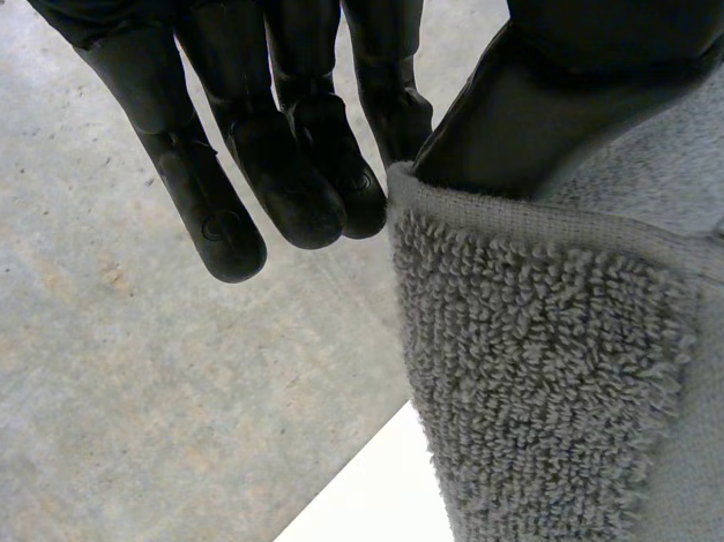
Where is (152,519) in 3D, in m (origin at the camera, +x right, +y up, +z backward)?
(-0.260, -0.310, -0.560)

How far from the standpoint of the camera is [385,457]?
59.8 centimetres

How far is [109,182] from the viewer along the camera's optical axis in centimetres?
60.9

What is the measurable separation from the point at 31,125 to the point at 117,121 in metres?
0.099

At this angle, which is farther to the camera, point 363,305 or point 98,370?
point 363,305

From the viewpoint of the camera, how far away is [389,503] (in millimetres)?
504

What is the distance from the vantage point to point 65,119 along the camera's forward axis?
23.70 inches

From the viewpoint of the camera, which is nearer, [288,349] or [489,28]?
[288,349]

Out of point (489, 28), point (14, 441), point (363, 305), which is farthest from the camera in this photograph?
point (489, 28)

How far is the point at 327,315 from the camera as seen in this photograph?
2.250 feet

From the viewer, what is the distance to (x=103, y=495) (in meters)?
0.547

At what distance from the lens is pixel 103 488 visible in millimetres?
549

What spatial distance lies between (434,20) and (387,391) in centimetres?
69.6

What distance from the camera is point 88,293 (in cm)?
57.9

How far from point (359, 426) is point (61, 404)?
0.388 m

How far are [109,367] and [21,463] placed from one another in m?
0.136

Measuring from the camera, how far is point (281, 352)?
651 mm

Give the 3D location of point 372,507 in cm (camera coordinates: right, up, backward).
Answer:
(1.2, -27.4, -51.9)

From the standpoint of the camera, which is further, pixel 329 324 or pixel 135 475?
pixel 329 324

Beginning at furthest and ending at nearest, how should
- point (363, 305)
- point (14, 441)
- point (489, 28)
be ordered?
1. point (489, 28)
2. point (363, 305)
3. point (14, 441)

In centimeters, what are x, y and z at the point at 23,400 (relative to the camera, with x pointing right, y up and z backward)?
(-40.2, -15.4, -53.6)

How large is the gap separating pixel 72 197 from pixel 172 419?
317 millimetres

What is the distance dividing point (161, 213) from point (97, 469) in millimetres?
334
